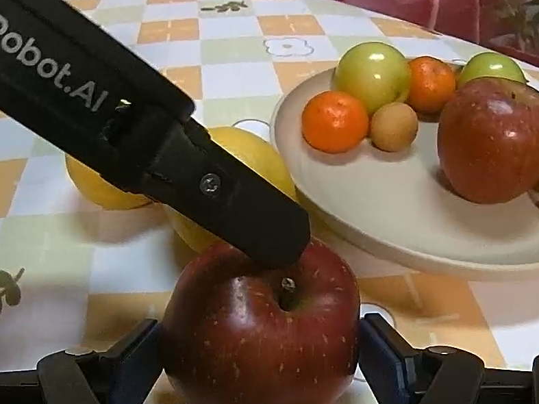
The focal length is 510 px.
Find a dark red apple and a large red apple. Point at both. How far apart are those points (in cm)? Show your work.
Dark red apple: pixel (498, 129), depth ≈ 21.4 cm
Large red apple: pixel (255, 345), depth ≈ 12.0 cm
Difference across the image ≈ 12.9 cm
Depth difference = 21.4 - 12.0 = 9.4 cm
Total distance = √(difference across the image² + depth difference²) = √(12.9² + 9.4²) = 16.0 cm
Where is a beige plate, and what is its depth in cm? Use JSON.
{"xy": [392, 206], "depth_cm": 25.0}
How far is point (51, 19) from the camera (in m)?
0.065
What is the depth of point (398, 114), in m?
0.271
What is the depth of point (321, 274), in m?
0.136
